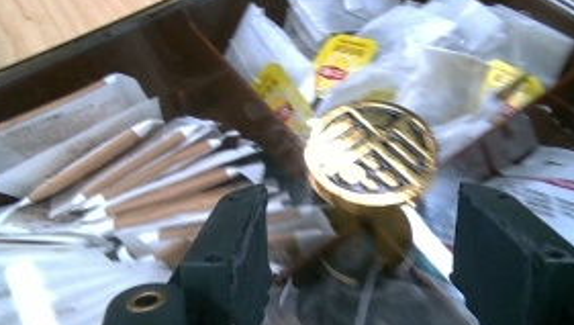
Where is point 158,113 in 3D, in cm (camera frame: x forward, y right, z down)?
(18.5, -5.1, -1.9)

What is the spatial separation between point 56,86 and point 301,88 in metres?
0.10

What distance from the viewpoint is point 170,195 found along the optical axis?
156 millimetres

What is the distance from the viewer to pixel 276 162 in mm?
161

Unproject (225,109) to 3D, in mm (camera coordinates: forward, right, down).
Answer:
(190, -25, -22)

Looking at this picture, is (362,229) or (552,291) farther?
(362,229)

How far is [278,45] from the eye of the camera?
7.39 inches

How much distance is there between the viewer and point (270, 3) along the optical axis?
20.9 centimetres

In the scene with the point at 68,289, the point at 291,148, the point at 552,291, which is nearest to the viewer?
the point at 552,291

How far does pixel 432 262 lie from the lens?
12.3 centimetres

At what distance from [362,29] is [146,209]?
0.389ft

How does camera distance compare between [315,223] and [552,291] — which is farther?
[315,223]

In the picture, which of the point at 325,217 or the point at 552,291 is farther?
the point at 325,217

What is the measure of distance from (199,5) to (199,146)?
6.4 centimetres

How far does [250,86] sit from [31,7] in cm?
21.8

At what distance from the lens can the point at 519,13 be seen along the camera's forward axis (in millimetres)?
189

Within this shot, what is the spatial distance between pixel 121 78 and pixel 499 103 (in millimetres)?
143

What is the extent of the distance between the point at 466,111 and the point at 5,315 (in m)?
0.16

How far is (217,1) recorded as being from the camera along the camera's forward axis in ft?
0.65

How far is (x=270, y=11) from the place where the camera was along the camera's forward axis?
21.0cm

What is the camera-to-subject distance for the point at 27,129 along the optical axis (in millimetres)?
176

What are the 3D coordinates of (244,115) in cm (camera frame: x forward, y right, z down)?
(17.8, -1.6, -1.8)

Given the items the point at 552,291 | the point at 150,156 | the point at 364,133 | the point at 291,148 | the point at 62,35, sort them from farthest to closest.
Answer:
the point at 62,35, the point at 150,156, the point at 291,148, the point at 364,133, the point at 552,291
